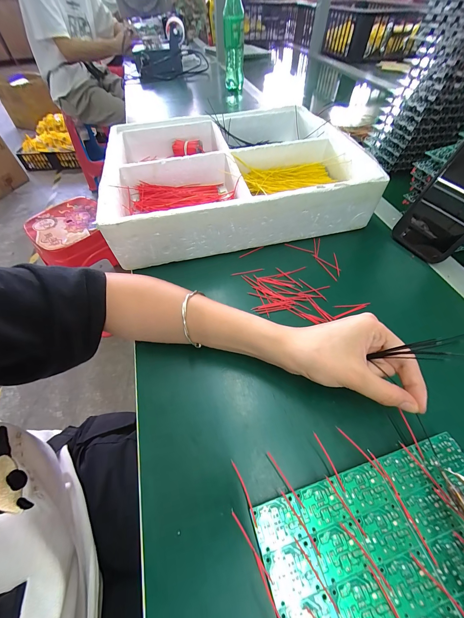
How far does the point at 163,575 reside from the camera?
171mm

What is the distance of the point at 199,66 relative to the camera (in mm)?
1022

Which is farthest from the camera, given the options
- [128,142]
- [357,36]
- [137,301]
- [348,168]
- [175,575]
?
[357,36]

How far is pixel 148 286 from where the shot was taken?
24.9cm

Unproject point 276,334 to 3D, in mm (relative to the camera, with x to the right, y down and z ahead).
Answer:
(40, 22, 216)

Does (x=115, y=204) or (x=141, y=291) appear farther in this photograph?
(x=115, y=204)

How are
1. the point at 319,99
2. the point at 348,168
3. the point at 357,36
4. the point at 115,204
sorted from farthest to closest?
the point at 319,99, the point at 357,36, the point at 348,168, the point at 115,204

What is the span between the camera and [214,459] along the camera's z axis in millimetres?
210

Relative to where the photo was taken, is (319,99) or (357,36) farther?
(319,99)

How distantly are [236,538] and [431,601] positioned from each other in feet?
0.409

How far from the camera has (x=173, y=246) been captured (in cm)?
32.7

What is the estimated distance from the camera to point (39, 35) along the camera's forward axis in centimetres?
166.7

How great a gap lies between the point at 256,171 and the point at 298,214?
135mm

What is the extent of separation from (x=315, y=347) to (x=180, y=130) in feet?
1.724

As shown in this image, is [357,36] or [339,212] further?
[357,36]

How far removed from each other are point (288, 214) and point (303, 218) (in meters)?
0.026

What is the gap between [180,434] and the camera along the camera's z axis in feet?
0.728

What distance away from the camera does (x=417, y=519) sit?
0.174 metres

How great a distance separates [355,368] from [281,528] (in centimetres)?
12.8

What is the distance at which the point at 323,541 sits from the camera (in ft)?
0.556

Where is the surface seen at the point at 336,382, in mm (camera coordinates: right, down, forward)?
(86, 60, 200)

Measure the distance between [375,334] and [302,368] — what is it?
0.066 m

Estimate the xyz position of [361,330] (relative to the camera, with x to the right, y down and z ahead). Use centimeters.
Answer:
(10.6, 1.7, 20.0)
